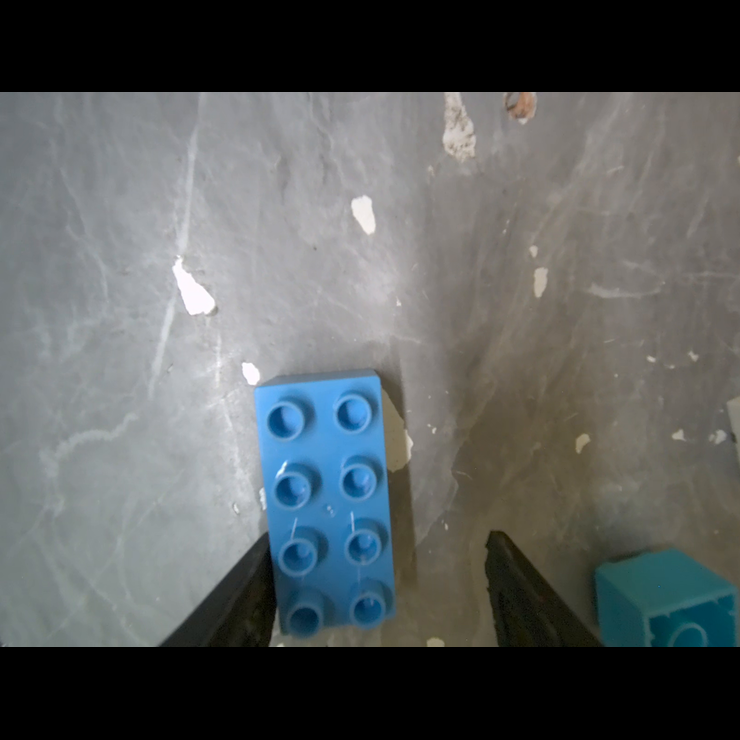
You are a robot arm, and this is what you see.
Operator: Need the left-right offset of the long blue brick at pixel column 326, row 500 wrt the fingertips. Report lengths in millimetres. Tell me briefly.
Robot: Estimate: 15 mm to the left.
